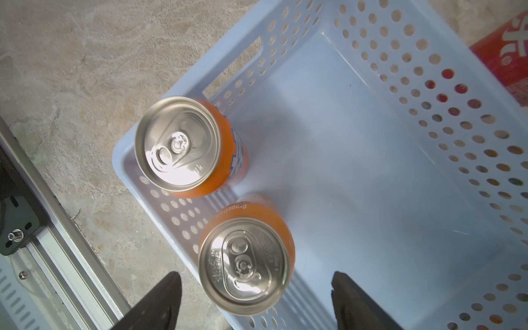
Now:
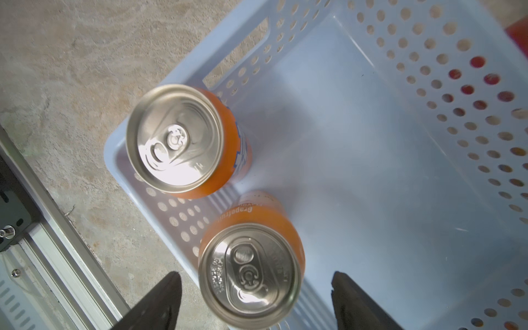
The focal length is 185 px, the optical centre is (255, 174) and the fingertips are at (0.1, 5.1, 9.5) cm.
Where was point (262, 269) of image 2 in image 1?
[255, 259]
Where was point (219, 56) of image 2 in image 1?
[218, 70]
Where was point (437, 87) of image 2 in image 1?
[417, 96]
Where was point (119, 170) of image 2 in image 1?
[126, 173]
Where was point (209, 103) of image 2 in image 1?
[208, 113]
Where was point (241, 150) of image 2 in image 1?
[237, 154]
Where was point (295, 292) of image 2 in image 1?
[285, 279]
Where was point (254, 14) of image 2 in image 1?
[249, 32]
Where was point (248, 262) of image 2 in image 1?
[243, 252]
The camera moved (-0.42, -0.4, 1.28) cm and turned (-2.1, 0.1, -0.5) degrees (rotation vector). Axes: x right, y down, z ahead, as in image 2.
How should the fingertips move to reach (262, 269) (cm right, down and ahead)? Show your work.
In image 1: (255, 259)
Lens distortion: small
Corrected for the turn = (255, 259) rotated by (2.1, -0.1, 0.5) degrees = (254, 251)
Disparity in y = 251 - 269 = -18 px
Pixels from centre = 251 - 174 = 77 px
Depth = (focal length · move down - pixels from centre · move ahead) / disparity = (185 · (-0.4) - 77 · 1.28) / (-18) = (-74 - 98.56) / (-18) = -172.56 / (-18) = 9.6 cm
Right of the camera ≈ 0.3 cm
Down from the camera ≈ 4.6 cm
Offset = (right, down, depth) - fingertips = (0.3, 4.6, 9.6) - (0.1, 5.1, 9.5) = (0.2, -0.5, 0.1) cm
Is that point where the fingertips would close? yes
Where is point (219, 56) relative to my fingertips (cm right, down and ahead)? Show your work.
In image 1: (218, 70)
Lens distortion: small
Corrected for the turn = (218, 70) rotated by (2.1, -0.1, 0.5) degrees = (218, 61)
Disparity in y = 61 - 56 = 5 px, too small to triangulate
Estimated depth ≈ 13.6 cm
Right of the camera ≈ -2.7 cm
Down from the camera ≈ -8.1 cm
Offset = (right, down, depth) - fingertips = (-2.7, -8.1, 13.6) - (0.1, 5.1, 9.5) = (-2.8, -13.2, 4.1) cm
Is that point where the fingertips would close? no
